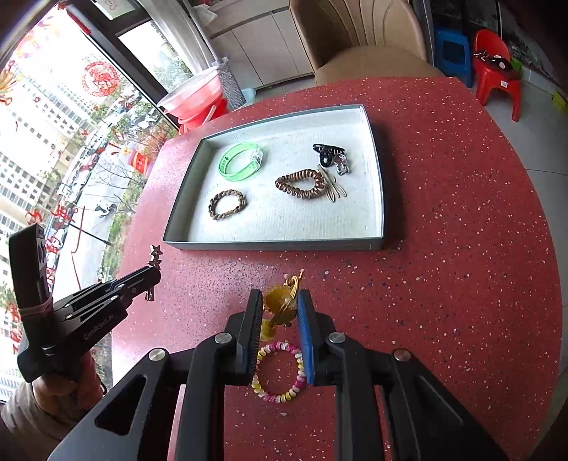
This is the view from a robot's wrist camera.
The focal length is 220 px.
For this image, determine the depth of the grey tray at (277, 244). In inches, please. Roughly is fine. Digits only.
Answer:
10
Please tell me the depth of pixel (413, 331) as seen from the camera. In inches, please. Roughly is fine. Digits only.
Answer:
7
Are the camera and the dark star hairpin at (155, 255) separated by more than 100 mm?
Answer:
yes
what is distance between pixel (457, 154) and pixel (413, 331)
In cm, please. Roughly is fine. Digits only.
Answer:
25
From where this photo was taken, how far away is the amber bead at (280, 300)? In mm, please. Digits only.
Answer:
128
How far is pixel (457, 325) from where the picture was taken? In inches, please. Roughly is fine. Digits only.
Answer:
6
